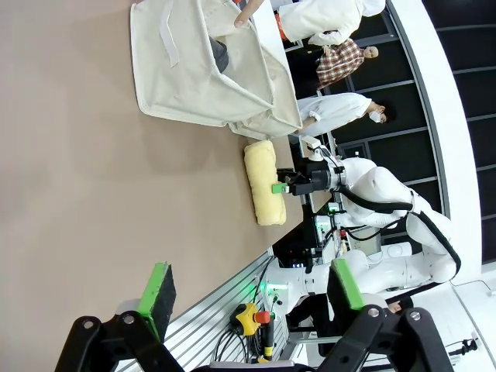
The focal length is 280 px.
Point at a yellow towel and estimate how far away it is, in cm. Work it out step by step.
Position in the image: (259, 154)
Opposite edges: (257, 143), (272, 224)
Apparent size = sqrt((272 - 257)^2 + (224 - 143)^2) = 82 px
True size ≈ 20.5 cm
Distance from the camera = focal length * true size / apparent size = 280 * 20.5 / 82 = 70.0 cm
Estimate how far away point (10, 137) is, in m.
0.20
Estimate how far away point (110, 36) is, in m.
0.35
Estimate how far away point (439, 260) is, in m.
0.68
